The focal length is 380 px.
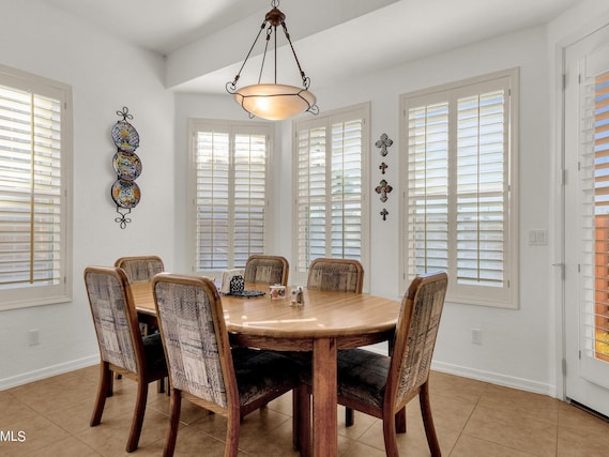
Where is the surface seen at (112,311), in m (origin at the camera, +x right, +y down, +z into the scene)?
(-1.02, 0.45, 1.98)

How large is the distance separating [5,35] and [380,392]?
11.4ft

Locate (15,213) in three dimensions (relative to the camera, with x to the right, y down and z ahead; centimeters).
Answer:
(-214, -11, 273)

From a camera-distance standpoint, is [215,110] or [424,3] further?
[215,110]

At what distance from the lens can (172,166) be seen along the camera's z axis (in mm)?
3983

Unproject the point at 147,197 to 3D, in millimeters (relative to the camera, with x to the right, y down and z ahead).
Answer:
(-1576, -310, 3729)

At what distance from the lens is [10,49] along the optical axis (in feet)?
8.96

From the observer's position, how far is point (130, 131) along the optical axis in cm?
354

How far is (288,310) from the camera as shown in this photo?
1986mm

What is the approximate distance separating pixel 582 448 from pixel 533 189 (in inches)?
65.5

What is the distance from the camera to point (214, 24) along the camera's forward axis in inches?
132

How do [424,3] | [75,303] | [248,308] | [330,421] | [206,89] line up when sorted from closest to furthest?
[330,421] → [248,308] → [424,3] → [75,303] → [206,89]

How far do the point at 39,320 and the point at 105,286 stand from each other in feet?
4.71

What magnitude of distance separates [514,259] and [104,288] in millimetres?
2804

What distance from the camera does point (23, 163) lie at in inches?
109

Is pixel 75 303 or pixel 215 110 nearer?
pixel 75 303

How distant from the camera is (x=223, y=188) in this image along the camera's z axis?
13.4ft

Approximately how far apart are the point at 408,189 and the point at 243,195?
69.2 inches

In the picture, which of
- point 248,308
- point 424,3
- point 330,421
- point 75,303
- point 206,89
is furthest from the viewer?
point 206,89

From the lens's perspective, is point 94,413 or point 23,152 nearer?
point 94,413

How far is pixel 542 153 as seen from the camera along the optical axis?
2816 mm

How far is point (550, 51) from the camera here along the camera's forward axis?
2773 mm

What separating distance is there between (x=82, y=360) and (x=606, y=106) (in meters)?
4.25
